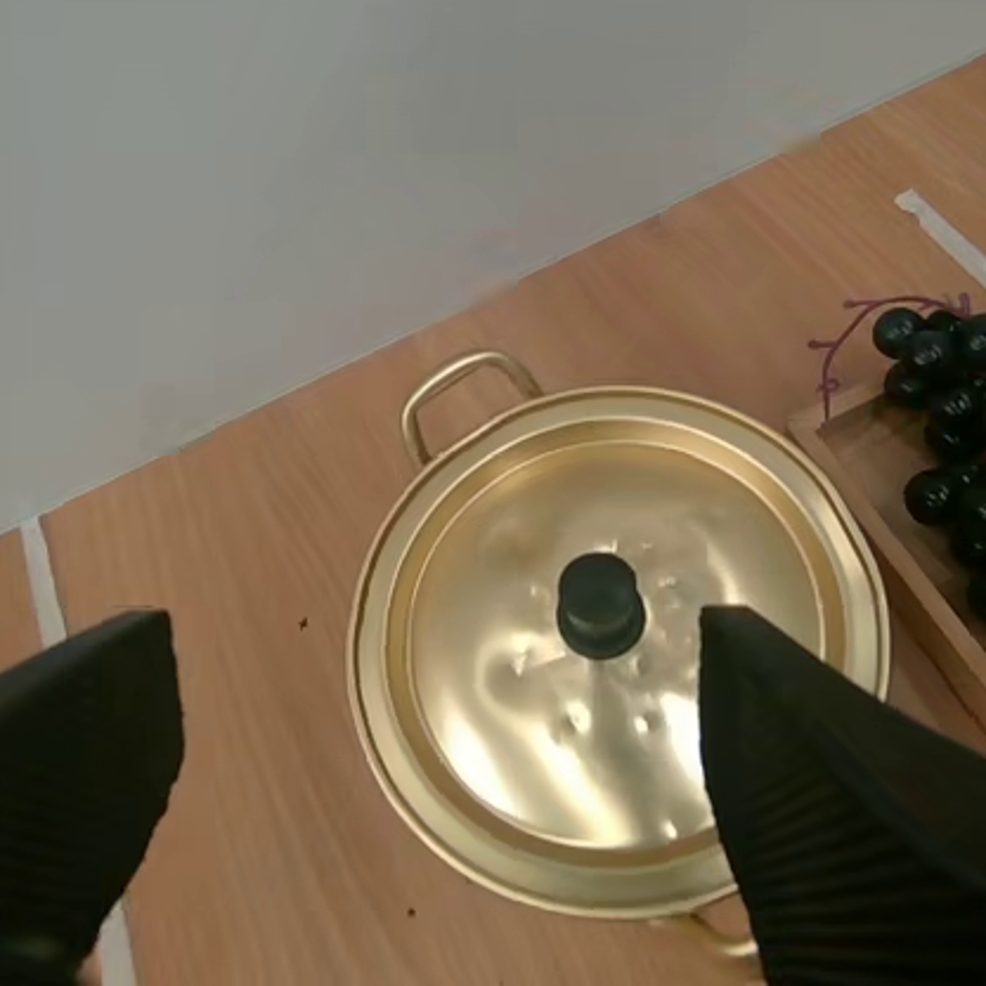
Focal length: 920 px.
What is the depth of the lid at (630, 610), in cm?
28.9
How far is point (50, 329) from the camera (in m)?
0.36
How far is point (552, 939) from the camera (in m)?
0.31
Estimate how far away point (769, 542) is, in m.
0.30
